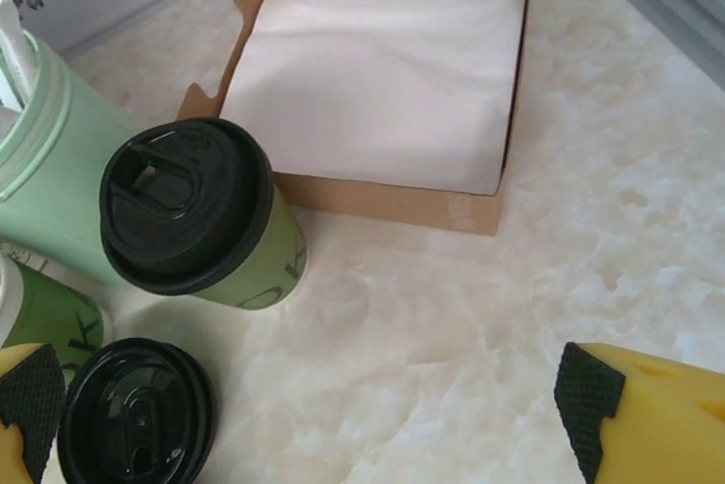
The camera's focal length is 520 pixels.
Question: Which half of the picture would contain the black lid @ x=138, y=422, right or left, after a flip that keeps the left and right edges where they are?
Answer: Left.

Question: If this photo were rotated 180 degrees, would the cup @ x=198, y=223 end up right of centre?
Answer: Yes.

Question: Suppose the picture is rotated 180 degrees. Which side of the gripper would the cup @ x=198, y=223 then be on, left or right?
Answer: Right.

Question: Looking from the bottom of the picture upward, is the cup @ x=198, y=223 seen earlier than the black lid @ x=138, y=422?
Answer: No.

